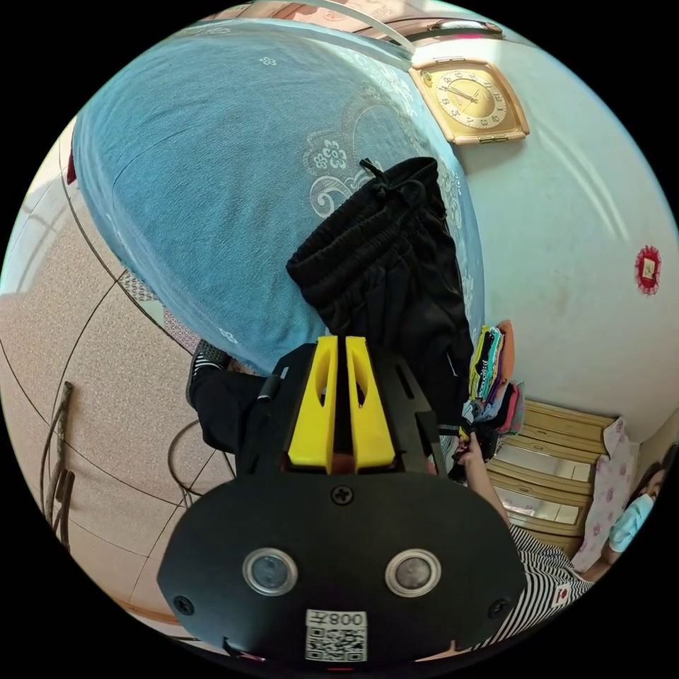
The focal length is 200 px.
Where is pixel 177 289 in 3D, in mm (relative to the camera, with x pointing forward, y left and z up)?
(133, 141, 48)

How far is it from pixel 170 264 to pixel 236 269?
0.058m

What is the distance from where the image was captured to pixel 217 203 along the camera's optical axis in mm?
112

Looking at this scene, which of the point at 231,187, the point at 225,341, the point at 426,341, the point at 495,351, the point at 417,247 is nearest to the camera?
the point at 231,187

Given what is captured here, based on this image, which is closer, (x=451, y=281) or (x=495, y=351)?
(x=451, y=281)

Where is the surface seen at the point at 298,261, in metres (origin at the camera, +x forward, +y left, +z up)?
(0.164, 0.038, 0.074)

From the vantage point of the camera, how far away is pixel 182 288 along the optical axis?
0.133 meters

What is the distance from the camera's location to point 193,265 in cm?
12.5

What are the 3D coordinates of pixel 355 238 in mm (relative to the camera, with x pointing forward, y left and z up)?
(188, -14, 110)

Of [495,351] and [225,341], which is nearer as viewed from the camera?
[225,341]

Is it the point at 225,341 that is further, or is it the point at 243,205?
the point at 225,341

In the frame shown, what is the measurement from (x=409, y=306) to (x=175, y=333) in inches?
27.27

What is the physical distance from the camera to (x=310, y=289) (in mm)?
175

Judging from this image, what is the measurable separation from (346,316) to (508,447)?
6.659ft

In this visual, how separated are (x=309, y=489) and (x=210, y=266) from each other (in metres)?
0.162

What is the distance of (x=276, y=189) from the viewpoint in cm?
14.2

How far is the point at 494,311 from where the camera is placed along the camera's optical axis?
1.070 metres

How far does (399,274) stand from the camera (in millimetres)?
230

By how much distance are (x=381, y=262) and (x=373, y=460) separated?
20.6 centimetres

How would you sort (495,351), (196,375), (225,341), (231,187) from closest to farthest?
1. (231,187)
2. (225,341)
3. (196,375)
4. (495,351)

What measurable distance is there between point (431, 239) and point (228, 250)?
0.341 m

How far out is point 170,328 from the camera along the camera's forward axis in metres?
0.505

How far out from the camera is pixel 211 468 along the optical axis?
0.666m
